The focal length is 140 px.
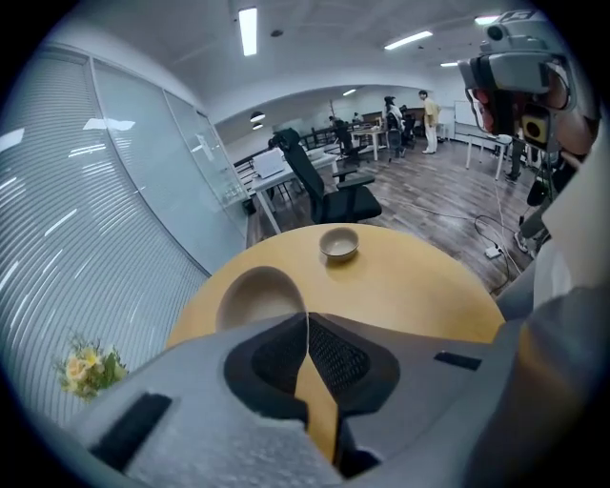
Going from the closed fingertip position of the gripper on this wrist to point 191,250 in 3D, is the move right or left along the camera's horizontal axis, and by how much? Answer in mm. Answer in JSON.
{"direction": "left", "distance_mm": 826}

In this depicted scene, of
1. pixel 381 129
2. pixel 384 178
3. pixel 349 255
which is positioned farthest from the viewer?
pixel 381 129

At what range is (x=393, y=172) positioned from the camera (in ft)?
7.880

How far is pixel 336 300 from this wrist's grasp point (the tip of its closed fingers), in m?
0.242

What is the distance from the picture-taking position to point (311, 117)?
12.435ft

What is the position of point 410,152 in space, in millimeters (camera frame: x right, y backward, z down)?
(2893, -2985, -2466)

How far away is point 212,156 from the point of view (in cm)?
195.6

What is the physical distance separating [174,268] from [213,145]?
2785 millimetres

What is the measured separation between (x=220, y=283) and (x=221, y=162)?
2.854 meters

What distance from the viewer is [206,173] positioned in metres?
1.573

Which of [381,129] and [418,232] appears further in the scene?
[381,129]

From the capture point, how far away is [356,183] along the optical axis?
81.8 cm

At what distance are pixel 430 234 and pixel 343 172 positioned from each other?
3.661ft

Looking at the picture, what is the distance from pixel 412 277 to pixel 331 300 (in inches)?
8.16

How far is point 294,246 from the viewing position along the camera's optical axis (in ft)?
1.723

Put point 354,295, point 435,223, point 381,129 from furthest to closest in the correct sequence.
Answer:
point 381,129
point 435,223
point 354,295

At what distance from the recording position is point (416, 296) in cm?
26.2

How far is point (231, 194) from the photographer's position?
7.524 feet

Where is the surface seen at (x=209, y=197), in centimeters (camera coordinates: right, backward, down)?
(-110.9, -146.9, -53.9)

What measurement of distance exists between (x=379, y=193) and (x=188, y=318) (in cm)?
250.9

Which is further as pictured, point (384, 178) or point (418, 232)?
point (384, 178)

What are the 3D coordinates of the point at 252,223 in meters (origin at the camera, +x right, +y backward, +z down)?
(-0.962, -2.576, -0.375)

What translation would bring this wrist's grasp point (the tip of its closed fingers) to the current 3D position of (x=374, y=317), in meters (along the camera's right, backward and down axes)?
(0.141, -0.158, 0.105)

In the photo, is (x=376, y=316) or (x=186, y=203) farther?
(x=186, y=203)

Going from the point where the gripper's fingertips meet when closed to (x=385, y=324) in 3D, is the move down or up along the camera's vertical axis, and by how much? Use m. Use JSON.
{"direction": "down", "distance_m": 0.113}

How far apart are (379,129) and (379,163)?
39.92 inches

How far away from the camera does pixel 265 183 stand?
1.419 metres
